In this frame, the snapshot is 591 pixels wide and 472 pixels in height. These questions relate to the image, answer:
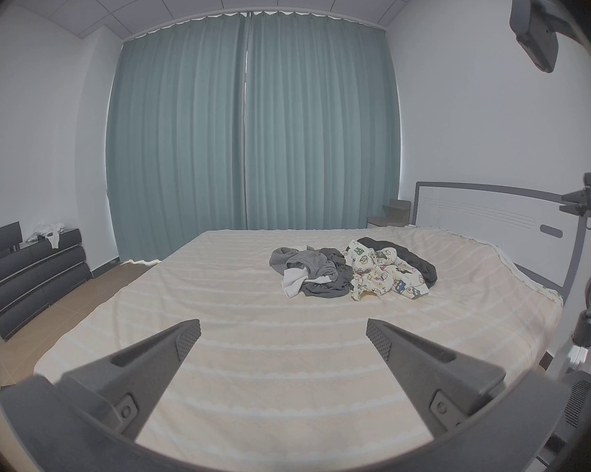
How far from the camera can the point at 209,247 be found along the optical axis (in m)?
1.017

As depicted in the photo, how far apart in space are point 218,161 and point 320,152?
976 mm

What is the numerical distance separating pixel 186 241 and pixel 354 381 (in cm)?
190.0

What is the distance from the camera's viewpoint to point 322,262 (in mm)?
636

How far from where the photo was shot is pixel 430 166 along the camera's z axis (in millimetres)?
1334

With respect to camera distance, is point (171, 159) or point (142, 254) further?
point (142, 254)

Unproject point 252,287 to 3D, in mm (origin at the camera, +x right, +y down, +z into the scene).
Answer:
(-154, 188, 615)

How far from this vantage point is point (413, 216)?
62.98 inches

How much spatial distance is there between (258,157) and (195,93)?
0.950 m

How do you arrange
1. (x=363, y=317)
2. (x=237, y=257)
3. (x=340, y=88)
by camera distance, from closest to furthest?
1. (x=363, y=317)
2. (x=237, y=257)
3. (x=340, y=88)

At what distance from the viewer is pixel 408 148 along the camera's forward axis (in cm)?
158.7

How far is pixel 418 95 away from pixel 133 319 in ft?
8.193

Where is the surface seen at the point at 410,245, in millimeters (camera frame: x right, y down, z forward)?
(725, 62, 1018)

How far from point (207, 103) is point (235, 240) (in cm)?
138.4

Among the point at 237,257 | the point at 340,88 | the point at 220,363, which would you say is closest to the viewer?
the point at 220,363

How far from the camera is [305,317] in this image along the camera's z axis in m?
0.472

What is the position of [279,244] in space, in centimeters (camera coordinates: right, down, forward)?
(-9.8, 5.4, 109.3)

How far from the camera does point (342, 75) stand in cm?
142.6

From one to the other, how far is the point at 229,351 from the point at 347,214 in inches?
67.48

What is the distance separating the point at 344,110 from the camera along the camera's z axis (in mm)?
1536

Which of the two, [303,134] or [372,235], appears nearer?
[372,235]

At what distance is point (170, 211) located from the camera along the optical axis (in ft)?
5.154
